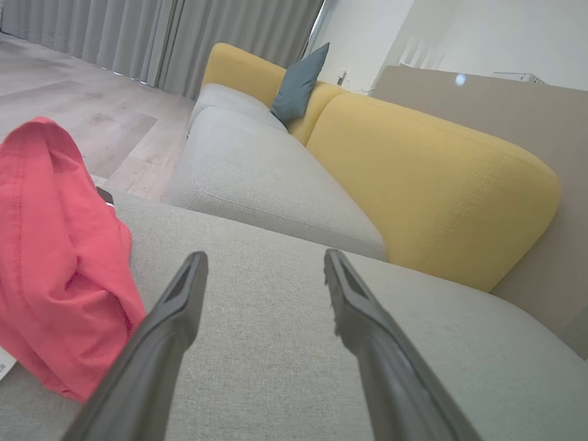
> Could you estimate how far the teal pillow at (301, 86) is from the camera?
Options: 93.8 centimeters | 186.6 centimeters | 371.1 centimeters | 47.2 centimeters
186.6 centimeters
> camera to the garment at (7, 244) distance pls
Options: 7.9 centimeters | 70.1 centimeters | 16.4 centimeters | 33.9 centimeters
16.4 centimeters
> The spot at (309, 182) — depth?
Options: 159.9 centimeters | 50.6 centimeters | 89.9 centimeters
89.9 centimeters
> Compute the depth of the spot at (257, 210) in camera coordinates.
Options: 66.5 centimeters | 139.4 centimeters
66.5 centimeters
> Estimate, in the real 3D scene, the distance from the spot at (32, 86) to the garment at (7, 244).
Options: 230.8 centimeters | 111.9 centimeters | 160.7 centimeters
230.8 centimeters
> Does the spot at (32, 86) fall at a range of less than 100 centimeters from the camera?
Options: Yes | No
No
